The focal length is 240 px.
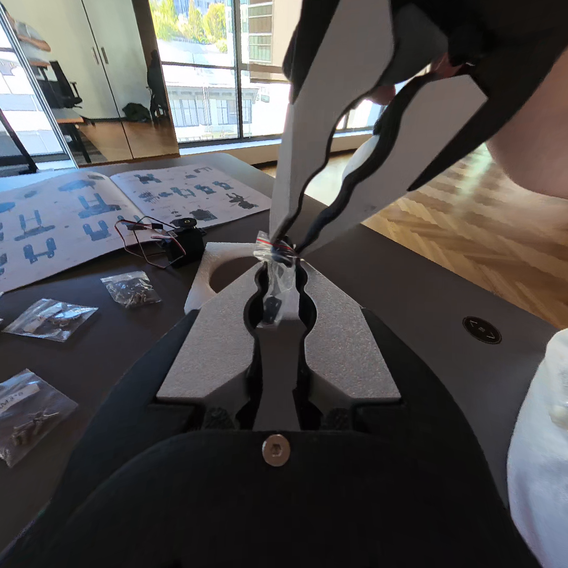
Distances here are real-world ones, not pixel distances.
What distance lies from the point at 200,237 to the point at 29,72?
9.785ft

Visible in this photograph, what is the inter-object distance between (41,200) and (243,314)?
47.8 cm

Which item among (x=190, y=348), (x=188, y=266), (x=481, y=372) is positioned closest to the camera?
(x=190, y=348)

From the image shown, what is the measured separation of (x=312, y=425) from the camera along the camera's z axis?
17.1 cm

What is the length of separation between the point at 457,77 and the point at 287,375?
198 mm

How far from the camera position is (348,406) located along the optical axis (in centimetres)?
6.3

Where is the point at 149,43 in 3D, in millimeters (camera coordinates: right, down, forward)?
(-1340, -2401, 2375)

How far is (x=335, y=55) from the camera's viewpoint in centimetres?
8.6

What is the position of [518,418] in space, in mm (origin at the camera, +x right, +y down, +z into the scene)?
(180, 103, 183)

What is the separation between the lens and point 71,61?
224.1 cm

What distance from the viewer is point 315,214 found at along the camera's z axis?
42.2cm

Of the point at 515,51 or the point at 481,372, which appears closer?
the point at 515,51

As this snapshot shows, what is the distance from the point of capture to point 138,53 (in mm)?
2464

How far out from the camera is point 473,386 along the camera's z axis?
0.202 meters

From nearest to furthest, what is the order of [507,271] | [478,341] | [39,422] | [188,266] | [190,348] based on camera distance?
[190,348] → [39,422] → [478,341] → [188,266] → [507,271]

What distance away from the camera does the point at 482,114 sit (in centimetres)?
9.5

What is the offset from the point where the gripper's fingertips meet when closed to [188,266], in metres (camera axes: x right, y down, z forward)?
(-0.117, -0.007, 0.140)

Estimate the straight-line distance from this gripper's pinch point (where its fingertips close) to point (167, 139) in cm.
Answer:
307.8

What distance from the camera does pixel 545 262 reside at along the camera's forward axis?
7.685 feet

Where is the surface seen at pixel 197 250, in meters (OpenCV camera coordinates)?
(-0.106, -0.042, 0.293)

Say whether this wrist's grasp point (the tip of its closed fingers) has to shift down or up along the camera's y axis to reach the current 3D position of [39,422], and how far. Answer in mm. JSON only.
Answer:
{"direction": "down", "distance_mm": 108}

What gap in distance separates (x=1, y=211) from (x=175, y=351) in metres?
0.484

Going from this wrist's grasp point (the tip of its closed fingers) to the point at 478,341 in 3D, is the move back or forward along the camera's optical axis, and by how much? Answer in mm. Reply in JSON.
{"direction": "forward", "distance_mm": 85}

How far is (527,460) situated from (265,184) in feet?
1.720

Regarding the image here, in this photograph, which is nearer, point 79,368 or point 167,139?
point 79,368

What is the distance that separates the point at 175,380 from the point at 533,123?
32.4cm

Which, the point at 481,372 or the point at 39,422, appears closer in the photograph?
the point at 39,422
